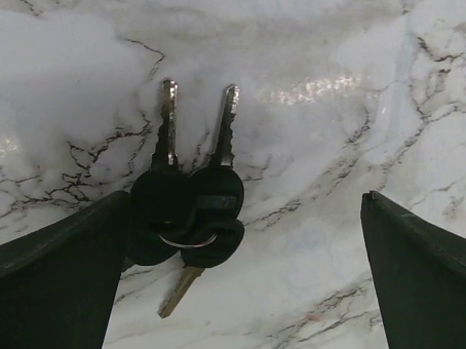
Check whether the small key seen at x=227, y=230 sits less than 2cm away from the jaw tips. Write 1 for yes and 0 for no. 0
